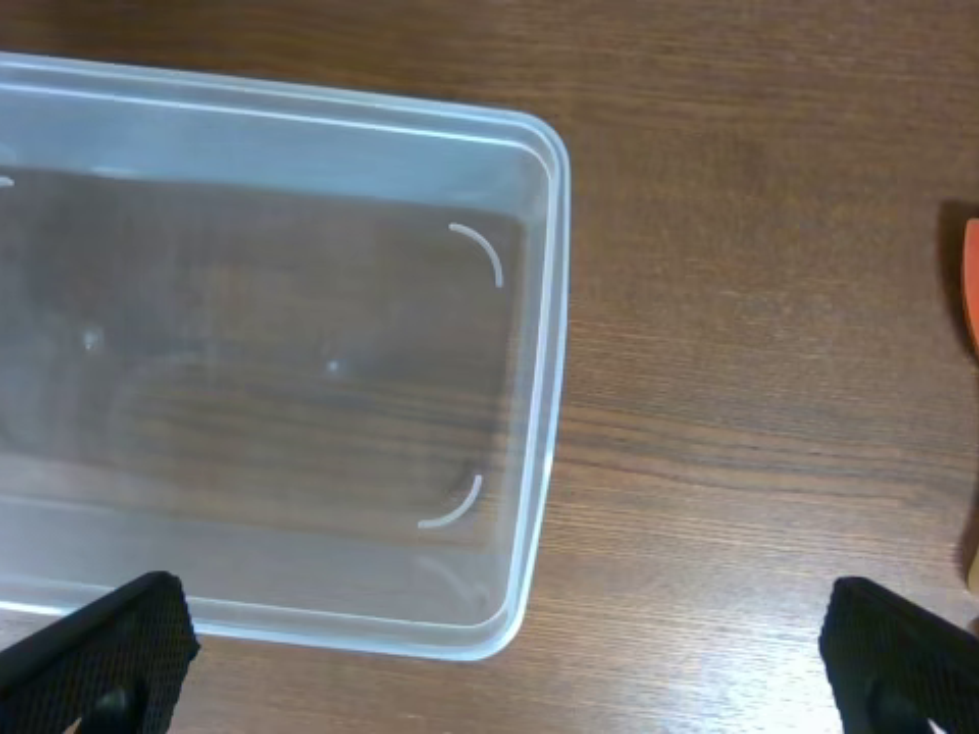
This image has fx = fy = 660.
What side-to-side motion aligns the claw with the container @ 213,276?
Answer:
0.144 m left
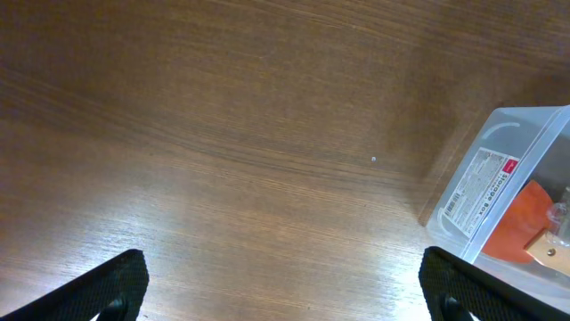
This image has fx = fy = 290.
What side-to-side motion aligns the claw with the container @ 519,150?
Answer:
0.201 m right
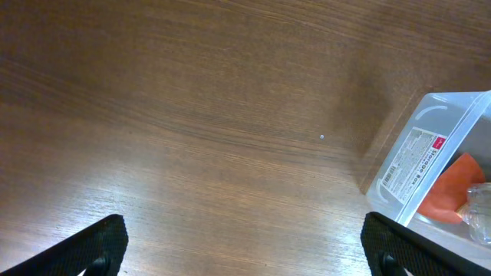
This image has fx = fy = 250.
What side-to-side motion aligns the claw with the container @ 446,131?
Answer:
0.199 m right
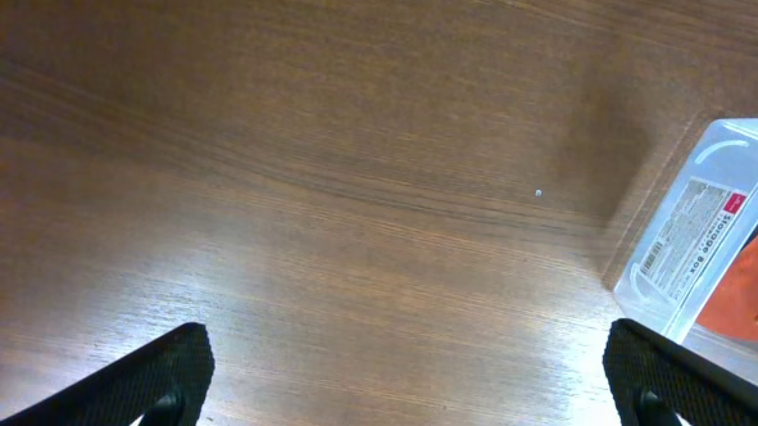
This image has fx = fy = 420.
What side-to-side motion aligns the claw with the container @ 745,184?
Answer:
0.199 m right
